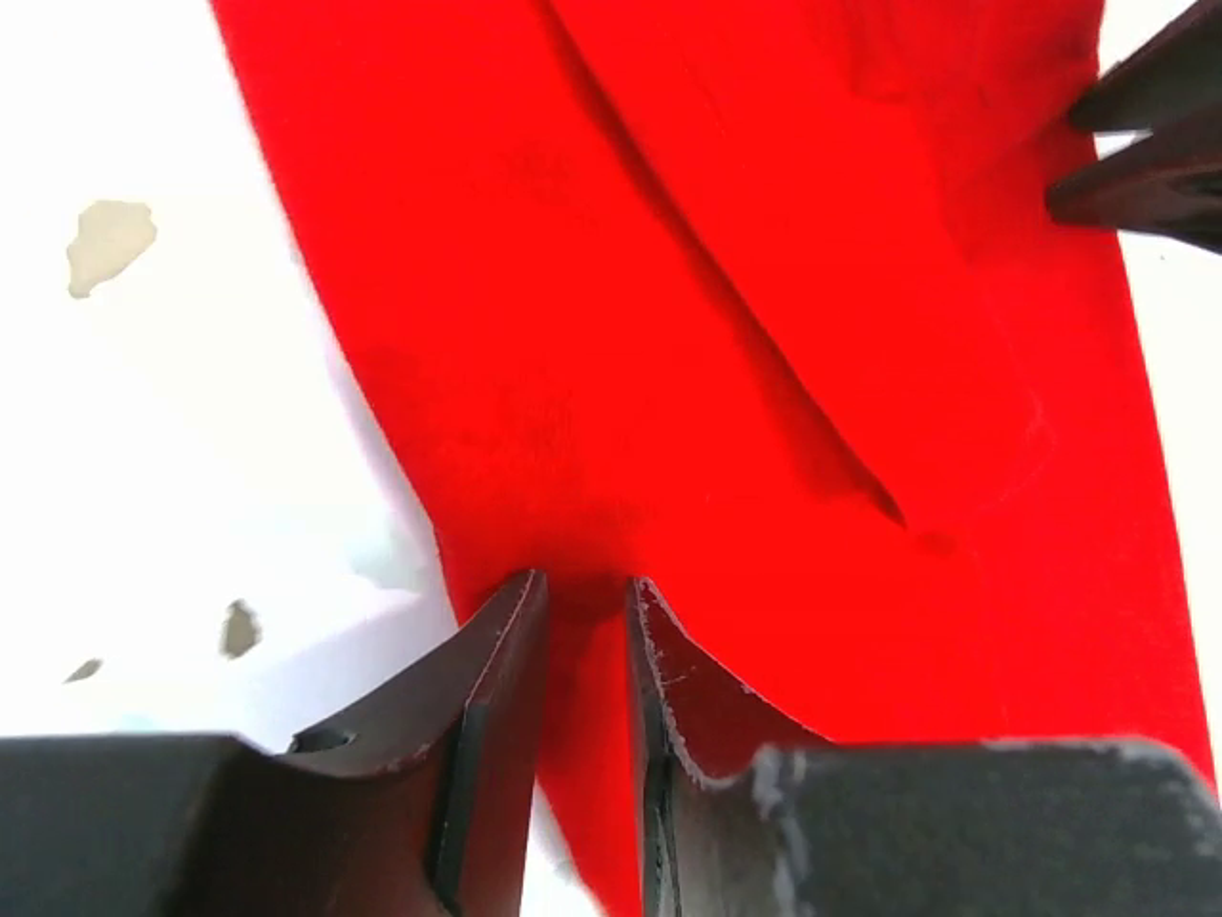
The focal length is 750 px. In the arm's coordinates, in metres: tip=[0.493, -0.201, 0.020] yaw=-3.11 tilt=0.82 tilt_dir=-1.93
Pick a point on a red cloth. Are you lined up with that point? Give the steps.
Red cloth: at (711, 306)
Spot straight below the gripper: (575, 582)
Offset right in the picture ~ 0.033 m
Offset up in the picture ~ 0.057 m
Picture right, in the arm's axes = (cos(yaw), sin(yaw)) = (cos(-3.11), sin(-3.11)) = (-1.000, -0.032)
Picture up, in the arm's axes = (-sin(yaw), cos(yaw)) = (0.032, -1.000)
Move = offset right * picture right + offset up * picture up = 0.033 * (-1.000, -0.032) + 0.057 * (0.032, -1.000) = (-0.031, -0.058) m
Goal = tip + move = (0.493, -0.201) + (-0.031, -0.058) = (0.462, -0.259) m
Length of the move = sqrt((-0.031)**2 + (-0.058)**2) = 0.066 m
Lined up (within 0.02 m)? 0.066 >= 0.02, so no
